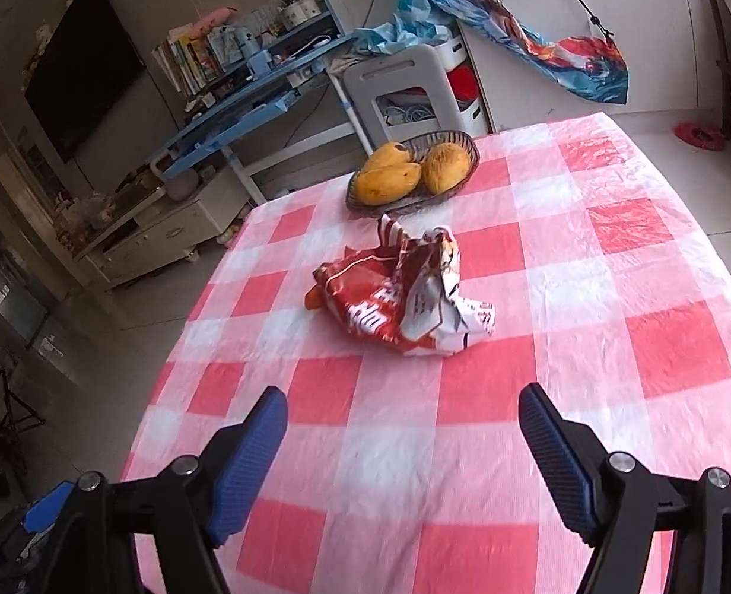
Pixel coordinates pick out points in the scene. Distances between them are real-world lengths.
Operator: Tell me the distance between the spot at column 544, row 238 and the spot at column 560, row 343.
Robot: It comes to 92 millimeters.
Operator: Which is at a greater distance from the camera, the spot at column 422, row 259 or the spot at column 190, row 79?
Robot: the spot at column 190, row 79
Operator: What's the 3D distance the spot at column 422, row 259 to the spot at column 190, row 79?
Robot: The distance is about 1477 millimeters.
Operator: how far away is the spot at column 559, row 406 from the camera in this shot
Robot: Around 160 millimeters.
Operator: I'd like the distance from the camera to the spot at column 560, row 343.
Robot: About 182 millimeters.
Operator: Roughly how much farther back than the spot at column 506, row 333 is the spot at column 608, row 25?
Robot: 467 millimeters behind.
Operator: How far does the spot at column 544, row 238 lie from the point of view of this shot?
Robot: 239 millimeters from the camera.
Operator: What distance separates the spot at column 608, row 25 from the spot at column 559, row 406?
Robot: It's about 1177 millimeters.
